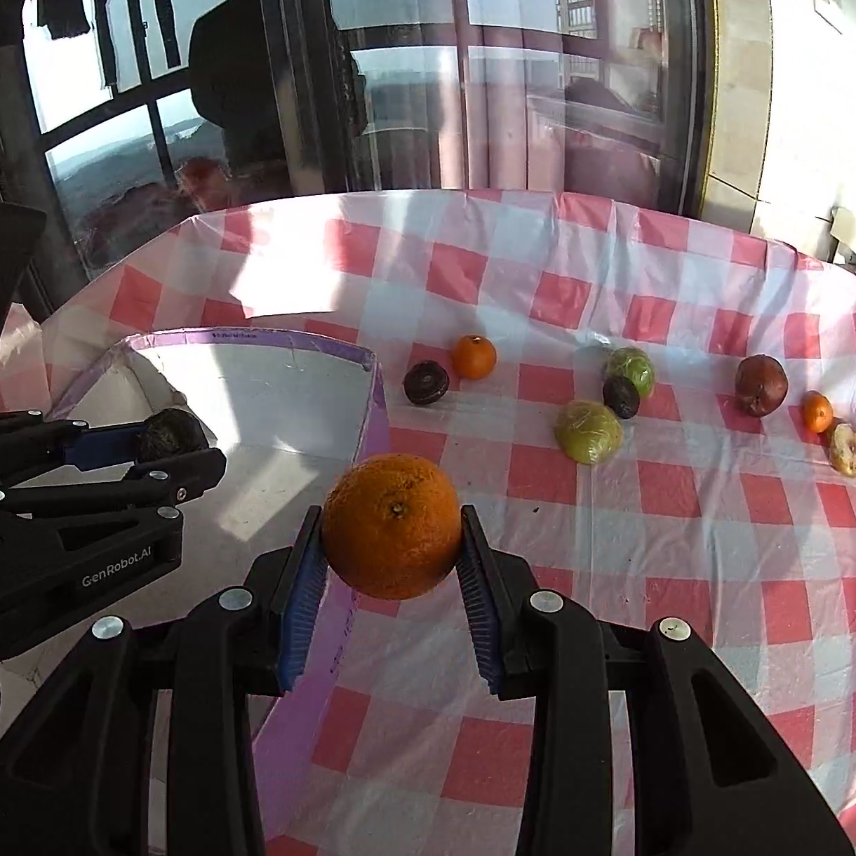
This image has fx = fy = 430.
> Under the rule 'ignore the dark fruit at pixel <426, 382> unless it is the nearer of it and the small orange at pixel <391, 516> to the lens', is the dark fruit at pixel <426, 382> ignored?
yes
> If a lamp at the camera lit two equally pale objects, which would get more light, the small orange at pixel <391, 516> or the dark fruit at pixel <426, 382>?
the small orange
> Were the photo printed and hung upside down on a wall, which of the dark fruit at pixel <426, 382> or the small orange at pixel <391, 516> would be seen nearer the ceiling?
the small orange
